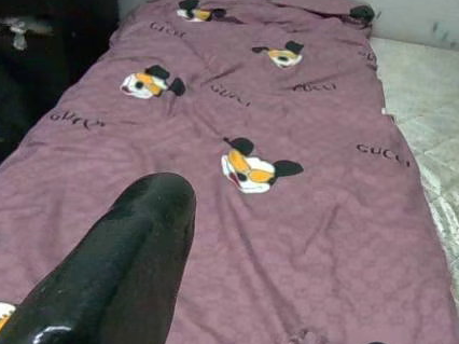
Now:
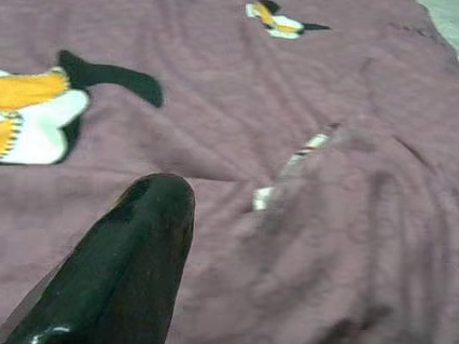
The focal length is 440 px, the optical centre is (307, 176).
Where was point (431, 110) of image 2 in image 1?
[387, 277]
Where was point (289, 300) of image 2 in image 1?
out of view
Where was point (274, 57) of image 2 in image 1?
[246, 235]
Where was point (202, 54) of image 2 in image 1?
hidden
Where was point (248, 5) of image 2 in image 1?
[223, 158]
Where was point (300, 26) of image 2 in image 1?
[271, 169]
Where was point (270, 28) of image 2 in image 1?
[244, 179]
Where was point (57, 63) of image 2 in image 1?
hidden
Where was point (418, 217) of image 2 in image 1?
out of view
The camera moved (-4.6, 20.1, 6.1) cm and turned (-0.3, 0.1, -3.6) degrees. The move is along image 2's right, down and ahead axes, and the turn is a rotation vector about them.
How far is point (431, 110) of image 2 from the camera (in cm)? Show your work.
Match in image 1: (387, 277)
Lens distortion: small
Corrected for the turn = (387, 277) rotated by (0.3, -0.1, 3.6) degrees = (380, 279)
Shift in y = 279 - 110 = 169 px
Pixels from centre = 279 - 176 = 103 px
Depth = (focal length · move down - pixels from centre · move ahead) / shift = (440 · 20.1 - 103 · 6.1) / 169 = (8844 - 628.3) / 169 = 8215.7 / 169 = 48.6 cm
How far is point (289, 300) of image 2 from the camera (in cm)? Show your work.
Match in image 1: out of view, so can't triangulate
Depth by eye ≈ 17.4 cm
